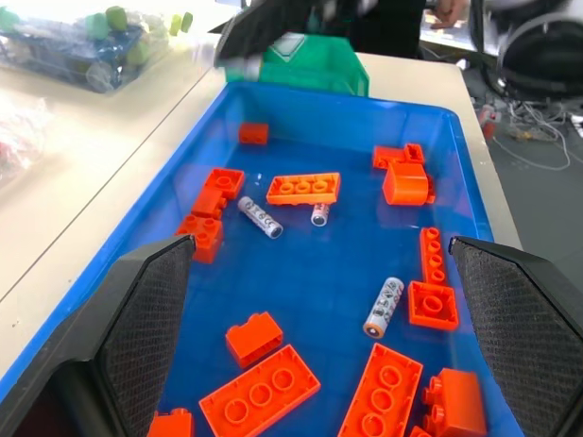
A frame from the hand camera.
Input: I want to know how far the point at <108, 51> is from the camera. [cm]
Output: 47.3 cm.
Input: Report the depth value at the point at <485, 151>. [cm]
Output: 41.5 cm.
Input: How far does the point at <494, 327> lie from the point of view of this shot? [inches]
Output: 3.2 in.
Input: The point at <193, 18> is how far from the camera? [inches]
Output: 24.4 in.
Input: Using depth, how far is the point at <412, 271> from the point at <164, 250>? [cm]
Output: 23.6 cm.
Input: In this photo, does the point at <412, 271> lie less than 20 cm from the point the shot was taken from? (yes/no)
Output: No.
